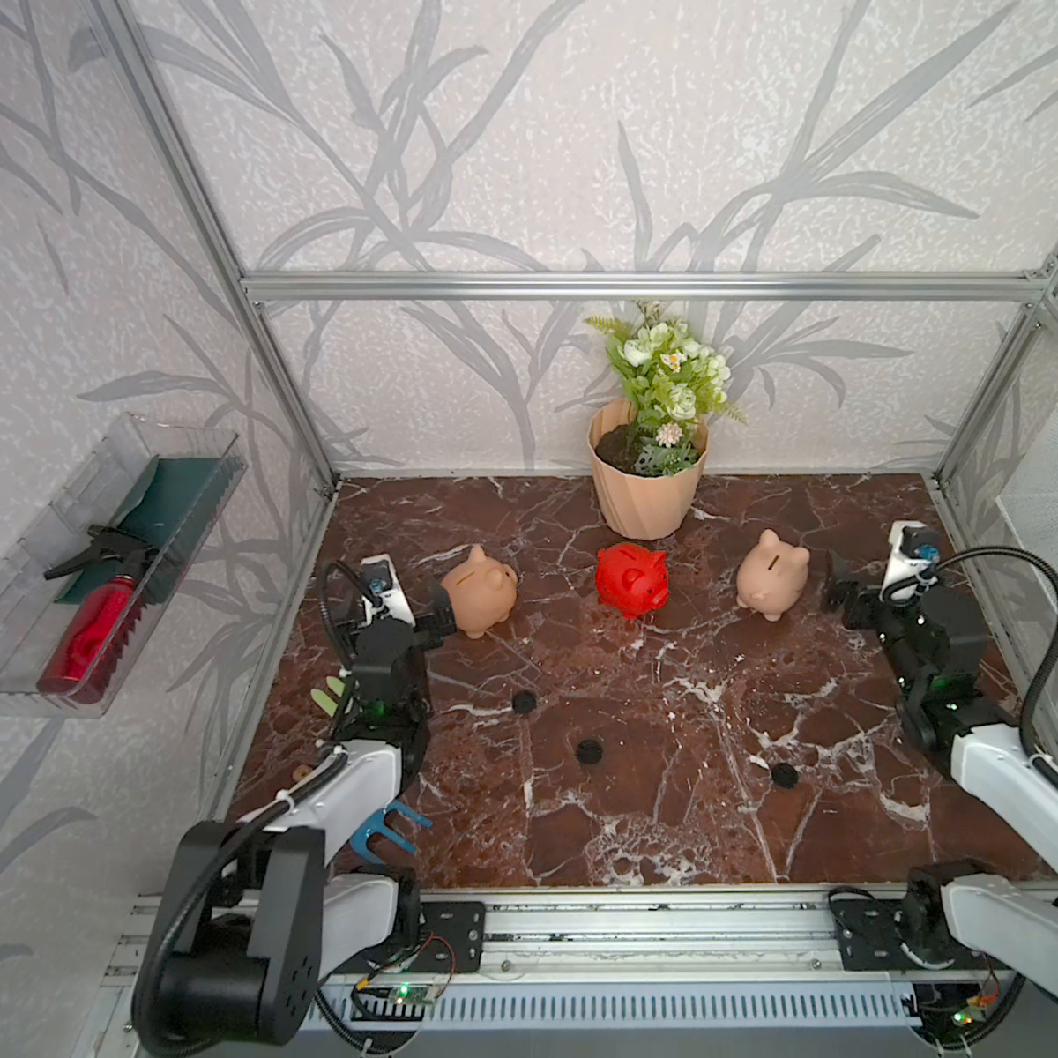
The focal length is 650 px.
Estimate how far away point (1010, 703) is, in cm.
94.1
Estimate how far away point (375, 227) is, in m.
0.913
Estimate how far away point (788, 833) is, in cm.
82.7
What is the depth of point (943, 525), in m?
1.164
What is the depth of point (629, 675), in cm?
96.9
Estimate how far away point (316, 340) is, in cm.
104.9
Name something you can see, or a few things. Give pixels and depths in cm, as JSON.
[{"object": "red piggy bank", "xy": [630, 579], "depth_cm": 95.6}, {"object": "middle black plug", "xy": [589, 751], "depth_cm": 89.9}, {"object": "green white artificial plant", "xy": [666, 379], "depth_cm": 93.2}, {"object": "beige flower pot", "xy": [648, 478], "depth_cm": 97.6}]
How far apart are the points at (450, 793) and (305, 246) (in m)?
0.791
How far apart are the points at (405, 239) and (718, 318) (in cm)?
48.5
